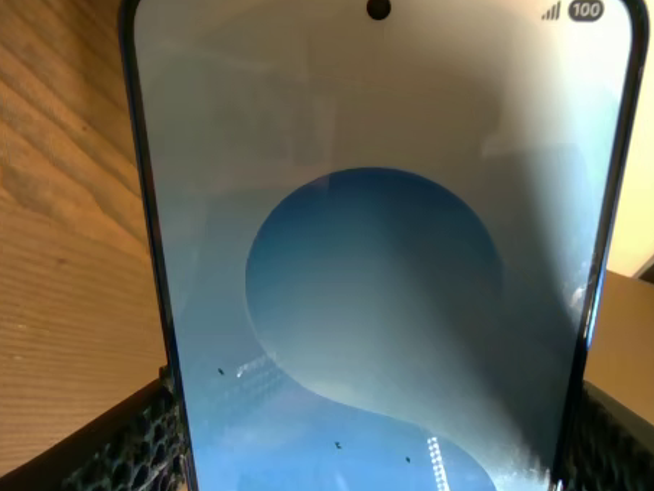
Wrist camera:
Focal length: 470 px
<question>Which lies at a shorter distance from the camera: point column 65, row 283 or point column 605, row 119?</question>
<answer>point column 605, row 119</answer>
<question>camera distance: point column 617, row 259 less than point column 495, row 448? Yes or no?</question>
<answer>no</answer>
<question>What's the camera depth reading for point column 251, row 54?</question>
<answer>68 mm</answer>
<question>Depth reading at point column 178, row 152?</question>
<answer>74 mm</answer>
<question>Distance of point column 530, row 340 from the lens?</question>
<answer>77 mm</answer>
